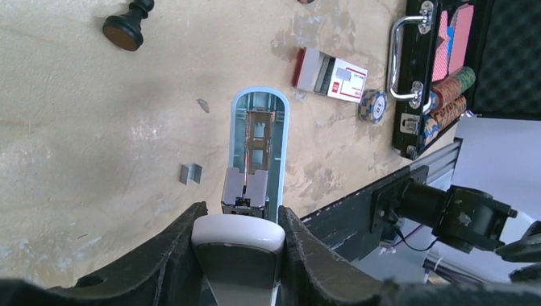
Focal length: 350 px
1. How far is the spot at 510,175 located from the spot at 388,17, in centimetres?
52.3 centimetres.
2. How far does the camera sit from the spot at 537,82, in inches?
22.8 inches.
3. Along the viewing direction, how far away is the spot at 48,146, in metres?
0.182 metres.
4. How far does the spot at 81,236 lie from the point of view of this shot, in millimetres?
209 millimetres.
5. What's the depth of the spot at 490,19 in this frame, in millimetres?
562 millimetres.
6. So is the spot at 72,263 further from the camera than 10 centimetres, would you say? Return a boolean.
True
